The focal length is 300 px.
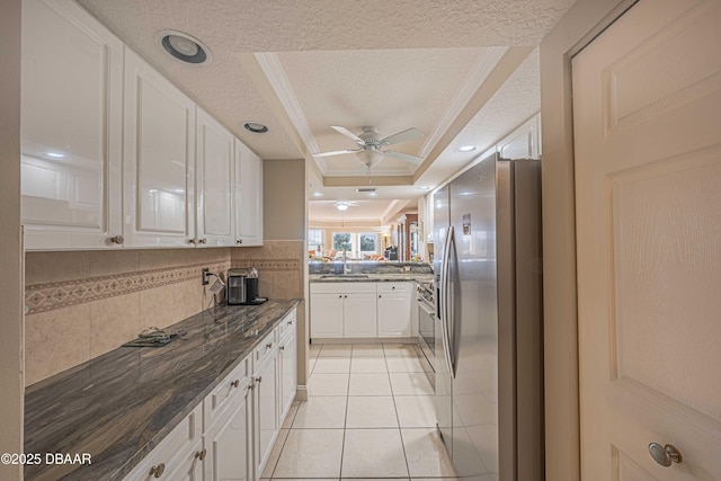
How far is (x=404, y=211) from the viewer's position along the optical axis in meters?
8.02

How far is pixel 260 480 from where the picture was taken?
1.77 m

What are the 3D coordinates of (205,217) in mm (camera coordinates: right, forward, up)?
(-914, 1763, 133)

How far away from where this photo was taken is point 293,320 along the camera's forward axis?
255 cm

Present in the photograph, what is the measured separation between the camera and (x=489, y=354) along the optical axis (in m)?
1.27

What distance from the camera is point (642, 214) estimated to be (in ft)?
2.66

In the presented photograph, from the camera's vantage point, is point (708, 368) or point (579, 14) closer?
point (708, 368)

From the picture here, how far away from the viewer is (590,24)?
97cm

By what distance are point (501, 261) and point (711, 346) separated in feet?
1.99

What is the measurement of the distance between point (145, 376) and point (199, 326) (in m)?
0.73

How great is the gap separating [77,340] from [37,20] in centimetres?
115

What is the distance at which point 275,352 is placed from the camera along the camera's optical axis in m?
1.99

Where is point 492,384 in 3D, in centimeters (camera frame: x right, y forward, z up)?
(55, 125, -60)

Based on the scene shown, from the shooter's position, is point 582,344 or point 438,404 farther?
point 438,404

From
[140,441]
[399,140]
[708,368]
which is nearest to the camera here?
[708,368]

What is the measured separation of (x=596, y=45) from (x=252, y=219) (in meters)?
2.36

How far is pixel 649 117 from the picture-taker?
781 millimetres

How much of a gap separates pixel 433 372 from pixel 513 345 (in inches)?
76.4

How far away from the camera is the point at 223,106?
1.73m

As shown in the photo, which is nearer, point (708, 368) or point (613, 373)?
point (708, 368)

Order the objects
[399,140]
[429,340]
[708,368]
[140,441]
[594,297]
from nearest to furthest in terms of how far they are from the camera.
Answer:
[708,368], [140,441], [594,297], [399,140], [429,340]

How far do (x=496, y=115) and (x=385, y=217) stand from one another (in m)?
9.30

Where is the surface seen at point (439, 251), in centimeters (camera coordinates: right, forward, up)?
(51, 192, -7)
